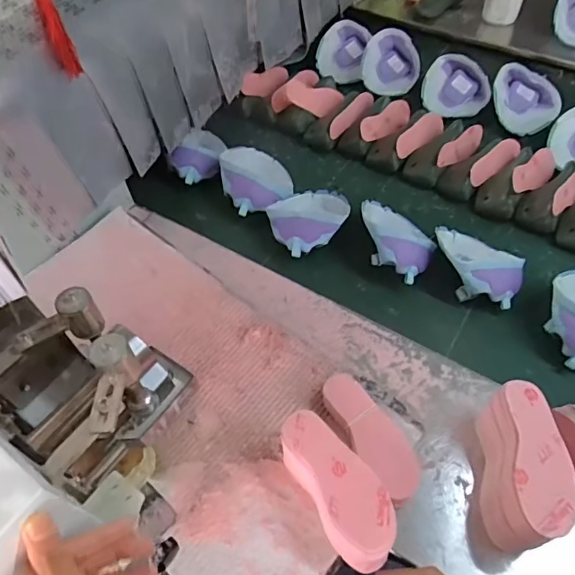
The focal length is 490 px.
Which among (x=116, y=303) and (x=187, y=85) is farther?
(x=187, y=85)

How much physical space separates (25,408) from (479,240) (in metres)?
0.674

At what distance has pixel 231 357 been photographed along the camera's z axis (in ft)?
2.133

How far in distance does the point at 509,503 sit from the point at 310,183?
600mm

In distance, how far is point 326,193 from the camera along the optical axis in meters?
0.842

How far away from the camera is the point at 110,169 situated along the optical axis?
755 millimetres

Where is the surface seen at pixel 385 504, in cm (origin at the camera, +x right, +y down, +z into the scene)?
(9.4, 20.9, 47.4)

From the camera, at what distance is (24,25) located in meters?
0.557

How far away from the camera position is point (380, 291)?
726 mm

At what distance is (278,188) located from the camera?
0.837m

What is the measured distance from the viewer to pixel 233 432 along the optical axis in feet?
1.929

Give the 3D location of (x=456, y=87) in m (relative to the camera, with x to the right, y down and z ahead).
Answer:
(0.334, -0.397, 0.974)

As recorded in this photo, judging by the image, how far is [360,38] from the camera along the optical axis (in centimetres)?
106.2

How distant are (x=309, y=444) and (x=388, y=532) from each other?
0.355 feet

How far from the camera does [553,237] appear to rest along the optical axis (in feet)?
2.577

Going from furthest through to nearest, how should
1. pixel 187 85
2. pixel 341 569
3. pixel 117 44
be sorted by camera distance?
pixel 187 85
pixel 117 44
pixel 341 569

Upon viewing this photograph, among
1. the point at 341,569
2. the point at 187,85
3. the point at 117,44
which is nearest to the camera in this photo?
the point at 341,569

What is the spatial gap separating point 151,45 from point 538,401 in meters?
0.695

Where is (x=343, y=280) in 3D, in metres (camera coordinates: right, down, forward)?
(0.085, -0.011, 0.751)

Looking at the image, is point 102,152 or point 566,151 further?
point 566,151

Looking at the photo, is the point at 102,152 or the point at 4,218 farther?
the point at 102,152

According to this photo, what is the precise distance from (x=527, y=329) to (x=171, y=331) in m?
0.492

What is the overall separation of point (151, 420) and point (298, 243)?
1.159 ft
